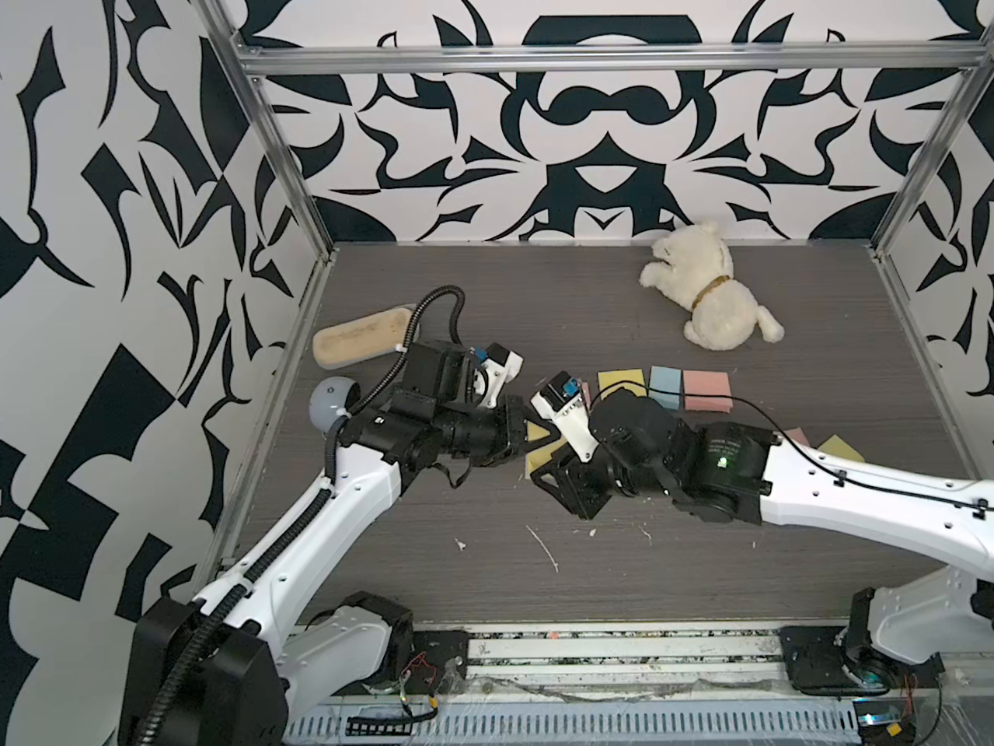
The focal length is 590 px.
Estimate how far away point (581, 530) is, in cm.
86.0
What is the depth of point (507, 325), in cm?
109.2
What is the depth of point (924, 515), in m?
0.460
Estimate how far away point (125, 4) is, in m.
0.725
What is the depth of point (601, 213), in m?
1.210
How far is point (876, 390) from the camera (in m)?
1.014
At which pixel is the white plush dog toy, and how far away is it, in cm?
(693, 267), 105.4 cm
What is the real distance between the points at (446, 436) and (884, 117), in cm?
92.4
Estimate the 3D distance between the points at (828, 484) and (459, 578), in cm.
56.6
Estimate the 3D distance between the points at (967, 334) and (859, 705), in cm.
61.5
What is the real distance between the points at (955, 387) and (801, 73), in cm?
61.2
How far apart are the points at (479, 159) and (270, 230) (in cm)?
39.9
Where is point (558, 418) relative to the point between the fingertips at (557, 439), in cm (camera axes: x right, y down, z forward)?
0.6, -5.4, -13.3
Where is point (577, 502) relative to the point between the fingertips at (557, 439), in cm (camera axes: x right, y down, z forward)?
2.7, 2.9, -15.5
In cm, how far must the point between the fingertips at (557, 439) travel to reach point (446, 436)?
16.3
